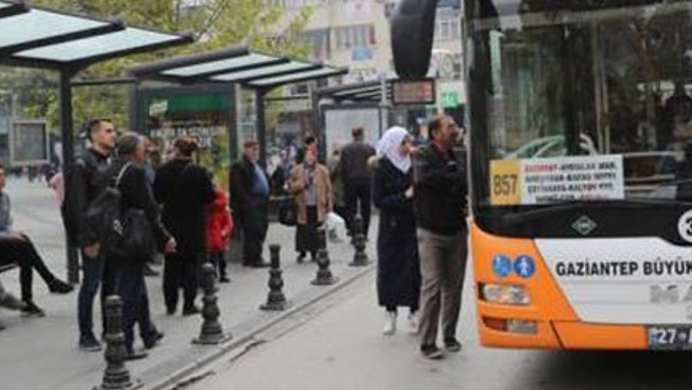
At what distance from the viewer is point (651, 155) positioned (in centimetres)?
623

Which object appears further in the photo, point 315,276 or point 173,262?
point 315,276

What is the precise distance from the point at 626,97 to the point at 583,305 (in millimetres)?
1226

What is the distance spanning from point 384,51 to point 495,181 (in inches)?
2690

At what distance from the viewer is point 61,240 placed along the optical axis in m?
20.2

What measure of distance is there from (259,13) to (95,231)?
768 inches

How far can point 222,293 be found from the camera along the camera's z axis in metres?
12.5

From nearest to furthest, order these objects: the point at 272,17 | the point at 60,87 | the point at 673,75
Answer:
the point at 673,75
the point at 60,87
the point at 272,17

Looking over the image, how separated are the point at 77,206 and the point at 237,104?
6.13m

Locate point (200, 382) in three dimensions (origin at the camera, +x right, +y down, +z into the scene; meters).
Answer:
(-1.07, 1.38, 8.17)

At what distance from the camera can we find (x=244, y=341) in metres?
9.64

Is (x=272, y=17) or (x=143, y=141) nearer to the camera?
(x=143, y=141)

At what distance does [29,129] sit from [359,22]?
189 feet

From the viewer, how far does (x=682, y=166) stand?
6.15 m

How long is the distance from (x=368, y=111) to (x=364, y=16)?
51394 mm

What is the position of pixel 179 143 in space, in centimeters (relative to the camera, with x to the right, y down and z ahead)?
(-165, -51, 1105)

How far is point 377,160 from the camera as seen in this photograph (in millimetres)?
9418

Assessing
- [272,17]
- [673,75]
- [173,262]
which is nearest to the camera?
[673,75]

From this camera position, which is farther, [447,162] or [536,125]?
[447,162]

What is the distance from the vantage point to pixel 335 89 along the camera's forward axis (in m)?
23.6

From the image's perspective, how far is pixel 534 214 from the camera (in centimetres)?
640

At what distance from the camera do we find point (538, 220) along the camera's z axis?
6.39 m

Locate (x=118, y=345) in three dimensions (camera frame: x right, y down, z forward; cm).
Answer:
(-155, 103, 761)
